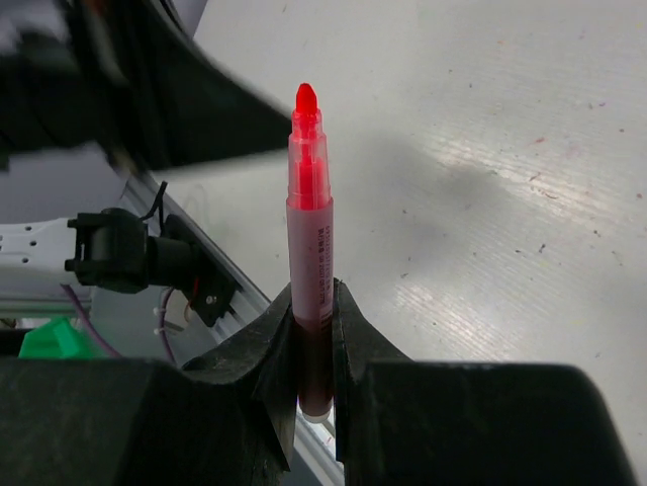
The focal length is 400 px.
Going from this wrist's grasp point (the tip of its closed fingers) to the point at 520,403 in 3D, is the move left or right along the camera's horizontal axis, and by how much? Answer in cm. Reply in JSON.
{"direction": "right", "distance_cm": 2.1}

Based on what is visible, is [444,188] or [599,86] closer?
[599,86]

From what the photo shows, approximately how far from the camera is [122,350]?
2.122 ft

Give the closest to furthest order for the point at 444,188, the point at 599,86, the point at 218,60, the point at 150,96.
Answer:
the point at 150,96, the point at 599,86, the point at 444,188, the point at 218,60

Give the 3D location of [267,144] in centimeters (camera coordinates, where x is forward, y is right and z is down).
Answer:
(23.0, -3.7, -5.6)

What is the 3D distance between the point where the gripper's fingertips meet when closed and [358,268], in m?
0.226

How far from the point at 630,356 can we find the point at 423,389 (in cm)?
27.1

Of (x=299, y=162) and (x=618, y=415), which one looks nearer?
(x=299, y=162)

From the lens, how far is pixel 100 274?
418 mm

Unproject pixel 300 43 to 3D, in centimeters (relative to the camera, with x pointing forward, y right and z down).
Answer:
(47.6, -3.7, -23.8)

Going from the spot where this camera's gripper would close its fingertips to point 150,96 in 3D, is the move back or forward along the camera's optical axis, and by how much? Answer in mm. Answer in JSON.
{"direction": "forward", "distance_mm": 51}

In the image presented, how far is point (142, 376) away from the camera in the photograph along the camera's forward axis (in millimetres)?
34

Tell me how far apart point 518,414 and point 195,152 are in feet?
0.726

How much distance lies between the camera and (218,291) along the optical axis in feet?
1.607

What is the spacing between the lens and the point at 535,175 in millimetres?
285

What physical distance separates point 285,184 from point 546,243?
0.280 m

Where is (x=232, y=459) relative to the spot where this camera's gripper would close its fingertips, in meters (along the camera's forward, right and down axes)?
(-0.091, -0.009, 0.014)

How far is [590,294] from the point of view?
0.827 feet

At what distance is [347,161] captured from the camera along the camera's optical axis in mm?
401

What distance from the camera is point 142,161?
0.684 feet

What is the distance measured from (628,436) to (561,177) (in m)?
0.165

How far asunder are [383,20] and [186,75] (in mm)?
269

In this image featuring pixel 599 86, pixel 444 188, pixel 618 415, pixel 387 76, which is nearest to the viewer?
pixel 618 415

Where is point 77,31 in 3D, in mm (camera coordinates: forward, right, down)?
(180, -117, -96)

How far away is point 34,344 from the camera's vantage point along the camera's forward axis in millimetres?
728

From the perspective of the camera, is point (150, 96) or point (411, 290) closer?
point (150, 96)

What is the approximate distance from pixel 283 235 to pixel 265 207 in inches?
2.02
